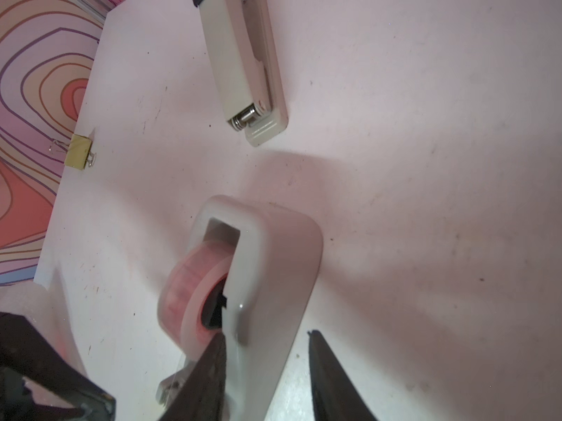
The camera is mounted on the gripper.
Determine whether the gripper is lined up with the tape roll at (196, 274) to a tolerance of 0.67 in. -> No.
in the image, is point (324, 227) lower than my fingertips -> No.
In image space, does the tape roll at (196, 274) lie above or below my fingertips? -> Above.
